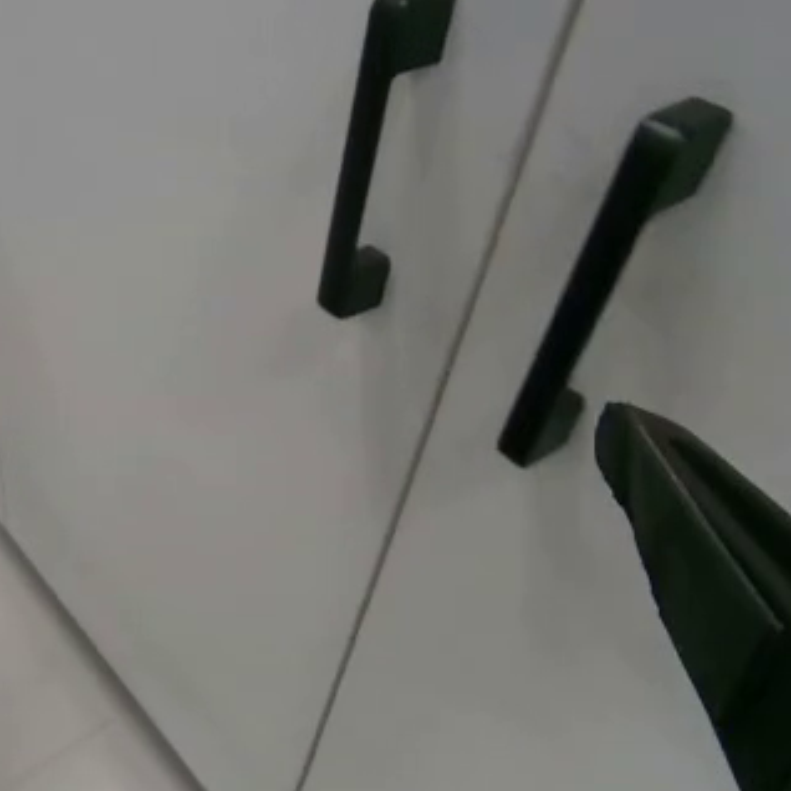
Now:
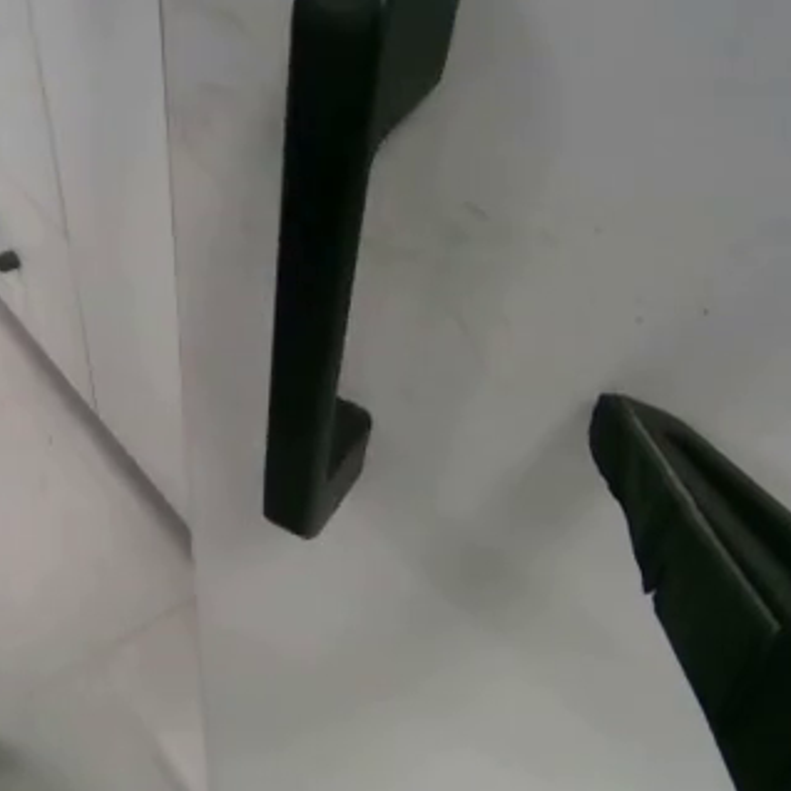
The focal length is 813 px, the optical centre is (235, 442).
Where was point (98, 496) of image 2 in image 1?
[11, 608]
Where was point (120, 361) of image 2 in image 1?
[38, 483]
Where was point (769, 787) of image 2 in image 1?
on the gripper
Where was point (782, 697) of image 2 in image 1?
on the gripper
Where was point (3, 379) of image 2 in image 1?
out of view
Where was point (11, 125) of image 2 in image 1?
out of view
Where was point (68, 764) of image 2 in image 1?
out of view
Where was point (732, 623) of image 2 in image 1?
on the gripper
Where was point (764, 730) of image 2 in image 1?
on the gripper
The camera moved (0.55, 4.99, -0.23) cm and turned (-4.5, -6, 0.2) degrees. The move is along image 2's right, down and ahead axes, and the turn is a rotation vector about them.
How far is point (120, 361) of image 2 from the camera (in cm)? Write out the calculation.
Match in image 1: (38, 483)
Lens distortion: small
Corrected for the turn = (38, 483) rotated by (4.5, 6, -0.2) degrees = (126, 419)
Disparity in y = 419 - 361 = 58 px
Pixels from centre = 419 - 442 = -23 px
Depth = (focal length · move down - pixels from centre · move ahead) / disparity = (813 · 4.99 - (-23) · (-0.23)) / 58 = (4056.87 - 5.29) / 58 = 4051.58 / 58 = 69.9 cm
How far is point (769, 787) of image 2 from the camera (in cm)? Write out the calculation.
Match in image 1: it moves with the camera, so can't triangulate
Estimated depth ≈ 8.6 cm
